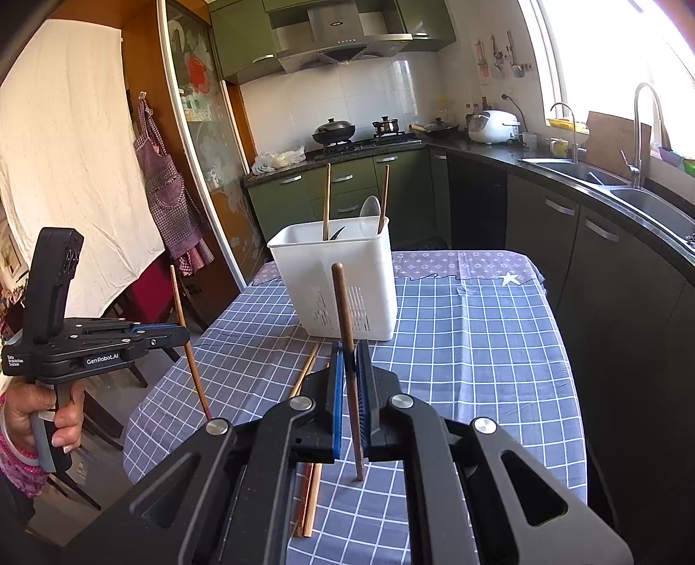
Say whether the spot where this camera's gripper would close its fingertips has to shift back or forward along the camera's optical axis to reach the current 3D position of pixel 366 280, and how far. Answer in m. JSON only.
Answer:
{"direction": "forward", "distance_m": 0.175}

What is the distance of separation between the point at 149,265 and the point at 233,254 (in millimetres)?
488

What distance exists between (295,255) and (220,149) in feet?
4.97

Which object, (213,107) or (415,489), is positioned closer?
(415,489)

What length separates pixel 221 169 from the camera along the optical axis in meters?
1.37

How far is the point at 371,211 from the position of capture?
0.32 meters

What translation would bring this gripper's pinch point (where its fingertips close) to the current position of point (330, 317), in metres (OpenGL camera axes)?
(-0.021, -0.005, -0.230)

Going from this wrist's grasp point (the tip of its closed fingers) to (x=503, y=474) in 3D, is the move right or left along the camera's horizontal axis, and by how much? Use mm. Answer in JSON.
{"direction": "right", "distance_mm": 40}

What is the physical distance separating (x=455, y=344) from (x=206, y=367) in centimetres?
38.3

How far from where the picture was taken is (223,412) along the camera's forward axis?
1.004 feet

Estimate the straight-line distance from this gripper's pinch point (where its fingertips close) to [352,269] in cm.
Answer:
17.9

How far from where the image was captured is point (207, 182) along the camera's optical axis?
1.19 metres

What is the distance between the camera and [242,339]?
0.43m

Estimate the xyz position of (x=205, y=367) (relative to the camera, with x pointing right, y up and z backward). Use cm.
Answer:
(-23.2, -13.4, -38.6)

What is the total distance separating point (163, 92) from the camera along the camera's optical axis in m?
0.81

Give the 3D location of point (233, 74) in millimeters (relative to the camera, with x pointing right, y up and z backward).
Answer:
(-797, 1513, -1333)

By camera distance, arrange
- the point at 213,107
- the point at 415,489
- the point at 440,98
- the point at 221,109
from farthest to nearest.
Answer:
the point at 440,98, the point at 221,109, the point at 213,107, the point at 415,489

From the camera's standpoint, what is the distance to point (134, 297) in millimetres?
1007

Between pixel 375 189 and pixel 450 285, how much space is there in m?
1.48

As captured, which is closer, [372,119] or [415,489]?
[415,489]

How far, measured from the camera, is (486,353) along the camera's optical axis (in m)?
0.30

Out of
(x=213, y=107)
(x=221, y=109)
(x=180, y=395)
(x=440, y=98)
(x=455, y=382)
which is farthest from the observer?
(x=440, y=98)

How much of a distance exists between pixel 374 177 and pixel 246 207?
89.8 cm

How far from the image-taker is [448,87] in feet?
5.54

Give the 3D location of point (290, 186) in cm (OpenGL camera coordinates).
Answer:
(-37.0, 67.8, -169.2)

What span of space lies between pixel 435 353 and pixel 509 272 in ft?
0.77

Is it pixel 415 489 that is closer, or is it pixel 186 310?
pixel 415 489
